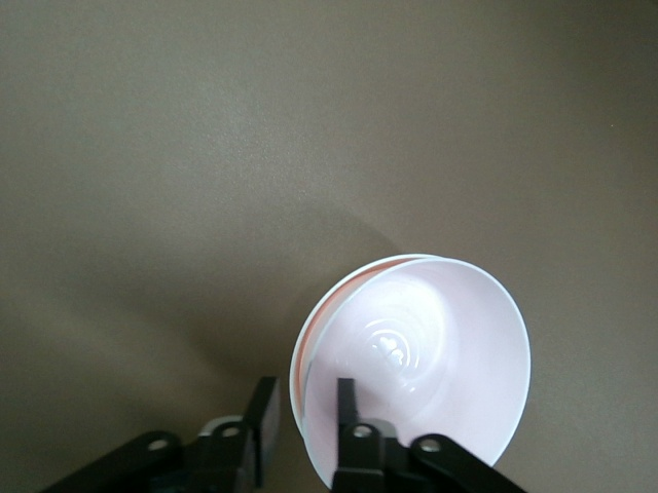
[request] Please tell me the depth of the surface at (412, 285) as seen from the camera. Report lengths in metres. Number only.
[reply] 0.212
[request] Please tell me the depth of the surface at (35, 471) as seen from the camera. Report lengths in metres. Number only.
[reply] 0.207
[request] Please tell me the depth of the surface at (195, 393) as seen from the camera. Report lengths in metres. Number only.
[reply] 0.218
[request] Please tell me the depth of the surface at (311, 382) as seen from the camera. Report lengths in metres. Number only.
[reply] 0.209
[request] Please tell me the depth of the surface at (417, 461) as seen from the camera. Report lengths in metres. Number only.
[reply] 0.104
[request] Please tell me the depth of the surface at (34, 392) as seen from the camera. Report lengths in metres. Number only.
[reply] 0.205
